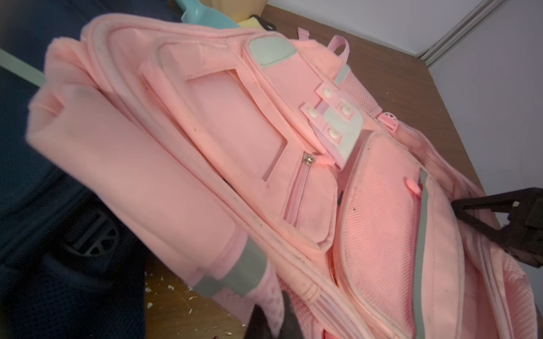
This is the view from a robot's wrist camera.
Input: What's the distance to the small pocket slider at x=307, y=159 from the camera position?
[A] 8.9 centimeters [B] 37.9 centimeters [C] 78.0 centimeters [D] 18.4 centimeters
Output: D
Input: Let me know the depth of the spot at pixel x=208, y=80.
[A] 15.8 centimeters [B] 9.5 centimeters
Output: A
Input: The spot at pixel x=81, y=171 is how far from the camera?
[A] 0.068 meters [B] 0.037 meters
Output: A
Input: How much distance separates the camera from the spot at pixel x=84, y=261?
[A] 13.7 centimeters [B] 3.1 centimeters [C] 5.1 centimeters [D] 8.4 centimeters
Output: A
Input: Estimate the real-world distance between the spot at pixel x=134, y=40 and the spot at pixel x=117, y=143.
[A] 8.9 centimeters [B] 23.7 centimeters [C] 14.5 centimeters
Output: A
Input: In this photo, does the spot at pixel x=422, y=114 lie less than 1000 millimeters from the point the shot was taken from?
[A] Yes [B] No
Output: A
